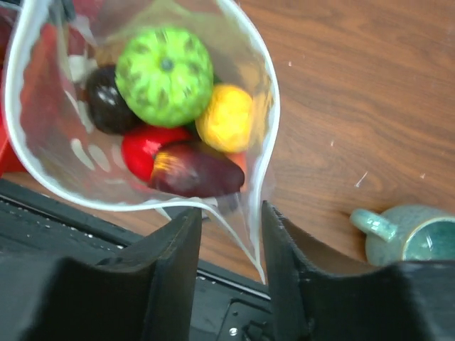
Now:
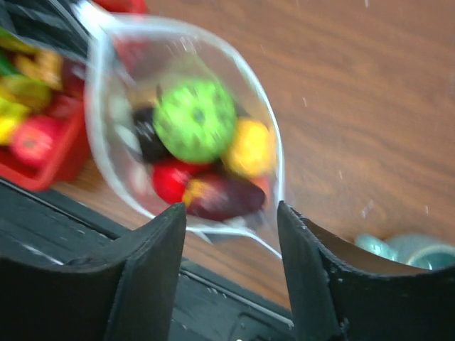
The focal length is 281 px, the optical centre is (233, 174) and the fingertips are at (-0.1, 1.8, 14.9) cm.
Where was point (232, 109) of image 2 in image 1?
[209, 65]
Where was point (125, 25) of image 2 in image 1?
out of view
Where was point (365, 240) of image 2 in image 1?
[361, 215]
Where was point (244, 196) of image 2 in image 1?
[219, 174]
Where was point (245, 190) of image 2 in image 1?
[220, 167]
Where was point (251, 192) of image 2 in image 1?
[227, 169]
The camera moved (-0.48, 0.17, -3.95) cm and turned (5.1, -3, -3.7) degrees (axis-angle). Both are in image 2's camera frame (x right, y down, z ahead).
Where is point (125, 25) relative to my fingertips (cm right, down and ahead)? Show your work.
Same point in image 1: out of view, so can't triangulate
Depth by eye ≈ 17.7 cm
Right of the camera ≈ -6.9 cm
Down from the camera ≈ -9.5 cm
From the fingertips = (right, down, depth) - fingertips = (-6.9, -9.5, 17.7) - (-0.1, 1.8, 14.9) = (-6.8, -11.3, 2.8) cm
Between the fingers? no
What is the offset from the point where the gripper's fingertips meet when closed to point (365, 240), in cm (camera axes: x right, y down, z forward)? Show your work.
Same point in image 1: (361, 215)
Lens distortion: small
Corrected for the turn = (361, 215) rotated by (-5.1, 3, 3.7) degrees = (378, 251)
Disparity in x = 378 - 365 = 13 px
Pixels from centre = 378 - 233 = 145 px
Depth = (focal length × move right - pixels from centre × move ahead) / disparity = (281 × (-0.48) - 145 × (-3.95)) / 13 = (-134.88 - (-572.75)) / 13 = 437.87 / 13 = 33.7 cm
Right of the camera ≈ 16.0 cm
Down from the camera ≈ 8.0 cm
From the fingertips = (right, down, depth) - fingertips = (16.0, 8.0, 33.7) - (-0.1, 1.8, 14.9) = (16.1, 6.2, 18.8) cm
Between the fingers? no
